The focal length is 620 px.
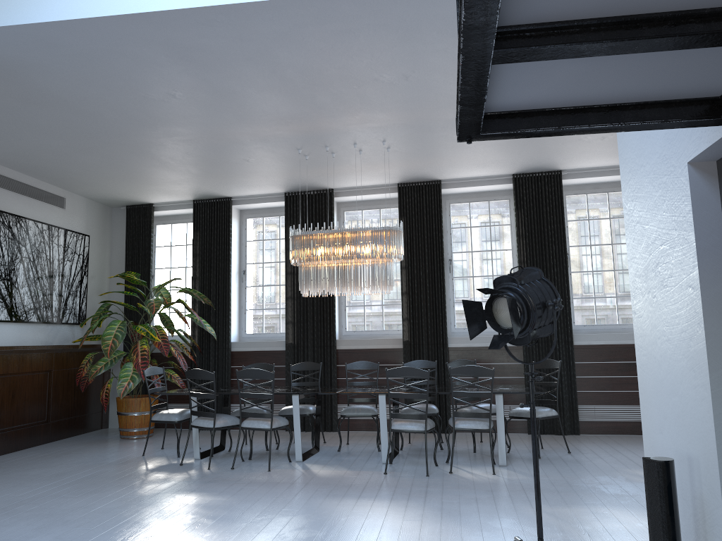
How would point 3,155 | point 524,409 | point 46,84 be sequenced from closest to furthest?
point 46,84
point 524,409
point 3,155

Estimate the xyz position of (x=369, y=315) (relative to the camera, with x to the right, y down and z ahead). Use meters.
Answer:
(0.11, 1.00, 8.83)

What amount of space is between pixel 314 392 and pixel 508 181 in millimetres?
3925

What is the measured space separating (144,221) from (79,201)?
0.96 m

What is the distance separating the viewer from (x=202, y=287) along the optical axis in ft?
29.6

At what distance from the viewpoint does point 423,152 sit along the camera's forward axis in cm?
714

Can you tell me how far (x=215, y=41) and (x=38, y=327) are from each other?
5.18 meters

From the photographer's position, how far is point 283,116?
19.4ft

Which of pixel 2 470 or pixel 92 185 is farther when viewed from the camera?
pixel 92 185

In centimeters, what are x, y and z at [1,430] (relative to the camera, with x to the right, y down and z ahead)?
(-410, 211, 712)

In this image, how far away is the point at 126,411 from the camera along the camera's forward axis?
26.4ft

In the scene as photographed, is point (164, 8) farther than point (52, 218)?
No

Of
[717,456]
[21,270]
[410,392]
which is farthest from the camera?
[21,270]

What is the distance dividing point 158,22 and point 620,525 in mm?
4422

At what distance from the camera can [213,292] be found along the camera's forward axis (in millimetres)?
8980

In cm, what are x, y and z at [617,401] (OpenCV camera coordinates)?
(311, 189, 758)

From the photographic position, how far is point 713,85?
6.52 ft

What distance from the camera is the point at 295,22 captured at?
13.7 ft

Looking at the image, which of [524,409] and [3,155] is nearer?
[524,409]

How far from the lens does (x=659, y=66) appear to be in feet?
6.02

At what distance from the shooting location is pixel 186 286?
957 centimetres

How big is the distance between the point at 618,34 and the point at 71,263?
27.4 feet

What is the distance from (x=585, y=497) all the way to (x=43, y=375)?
6546 mm
